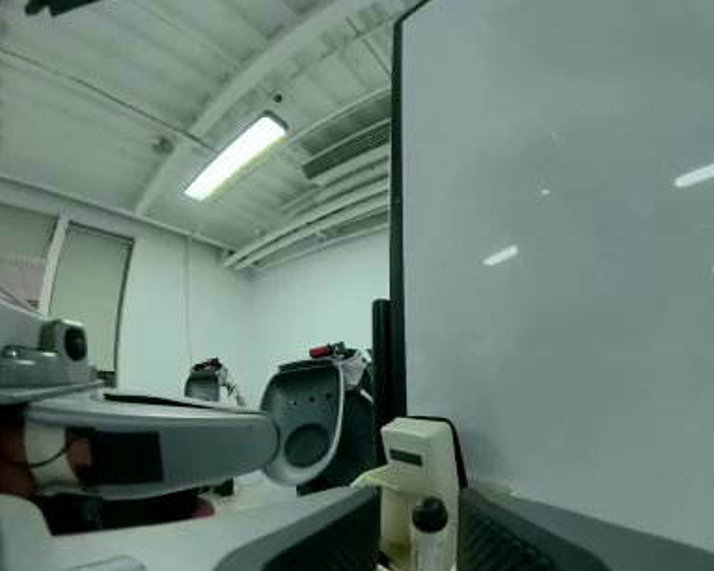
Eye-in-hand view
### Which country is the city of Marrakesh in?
Marrakesh is in Morocco.

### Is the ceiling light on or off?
The ceiling light is on.

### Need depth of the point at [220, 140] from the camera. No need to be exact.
Around 2.2m.

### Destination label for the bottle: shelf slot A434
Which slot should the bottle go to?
The bottle should go to shelf slot A434.

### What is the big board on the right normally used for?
It is normally used for writing and drawing on with dry-erase markers.

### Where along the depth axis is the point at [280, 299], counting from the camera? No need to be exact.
Around 3.5m.

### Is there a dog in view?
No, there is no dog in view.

